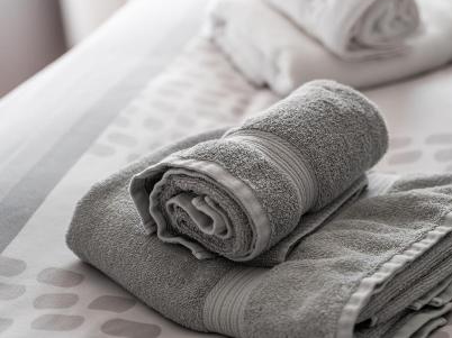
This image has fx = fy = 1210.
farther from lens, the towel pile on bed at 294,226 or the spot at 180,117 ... the spot at 180,117
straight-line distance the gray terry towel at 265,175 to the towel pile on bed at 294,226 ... 2.0 inches
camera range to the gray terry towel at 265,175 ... 39.0 inches
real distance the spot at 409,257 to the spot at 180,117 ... 19.8 inches
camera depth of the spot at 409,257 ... 38.6 inches
